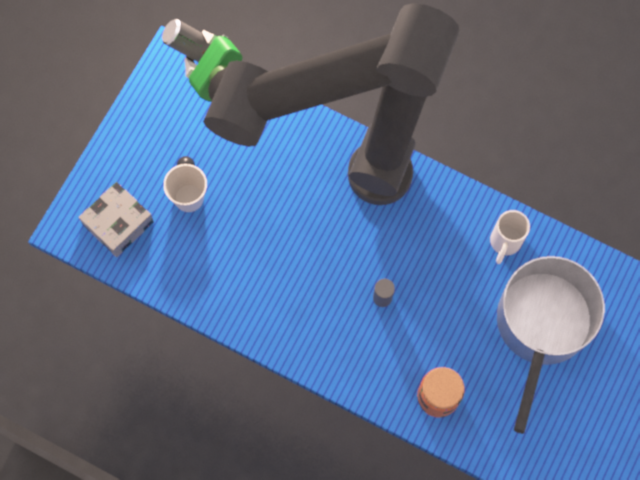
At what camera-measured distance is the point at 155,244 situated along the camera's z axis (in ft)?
8.907

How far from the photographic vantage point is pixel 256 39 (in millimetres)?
3710

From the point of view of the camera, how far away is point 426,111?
365.2 centimetres

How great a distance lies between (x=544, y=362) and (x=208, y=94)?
2.850ft

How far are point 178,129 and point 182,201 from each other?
0.164 metres

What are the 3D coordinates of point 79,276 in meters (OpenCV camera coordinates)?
(-0.649, 0.098, 3.507)

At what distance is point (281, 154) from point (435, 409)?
2.112 ft

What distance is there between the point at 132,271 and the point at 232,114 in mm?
595

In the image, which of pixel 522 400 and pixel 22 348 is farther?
pixel 22 348

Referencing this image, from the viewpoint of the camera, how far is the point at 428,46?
82.15 inches

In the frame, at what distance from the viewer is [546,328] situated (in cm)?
266.7

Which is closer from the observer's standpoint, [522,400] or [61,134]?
[522,400]

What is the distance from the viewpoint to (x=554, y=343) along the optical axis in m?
2.659

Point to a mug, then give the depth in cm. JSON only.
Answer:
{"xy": [509, 233], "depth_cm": 272.4}

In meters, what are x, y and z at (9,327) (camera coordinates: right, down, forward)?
(-0.827, 0.233, 3.466)

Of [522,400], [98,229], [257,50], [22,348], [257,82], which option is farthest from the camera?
[257,50]

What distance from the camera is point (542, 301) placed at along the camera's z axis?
2.683m

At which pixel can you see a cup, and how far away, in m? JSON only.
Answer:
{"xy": [186, 187], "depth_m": 2.747}

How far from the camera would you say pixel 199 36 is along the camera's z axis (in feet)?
8.057
